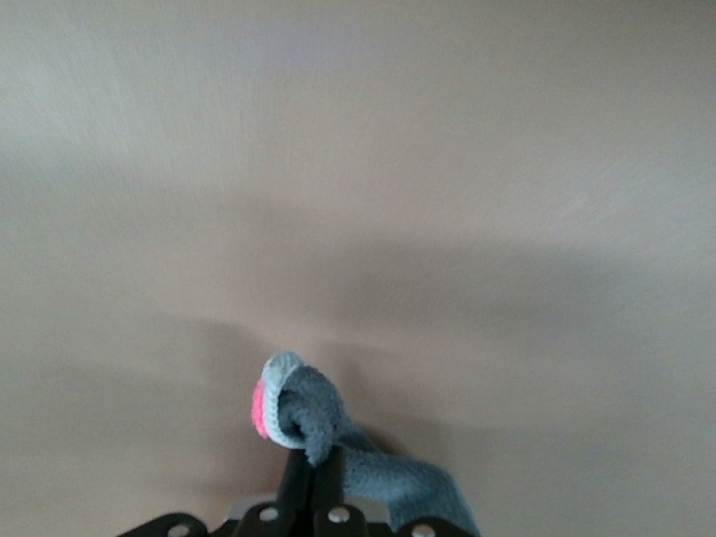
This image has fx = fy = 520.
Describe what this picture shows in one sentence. A black gripper holds a soft blue-grey cloth with a light blue and pink edge above a plain, pale surface with soft shadows.
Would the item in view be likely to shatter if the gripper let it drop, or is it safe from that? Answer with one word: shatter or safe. Safe
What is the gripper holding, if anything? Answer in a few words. A blue-grey fabric item
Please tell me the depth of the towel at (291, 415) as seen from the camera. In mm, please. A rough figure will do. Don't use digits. one hundred forty-five millimetres
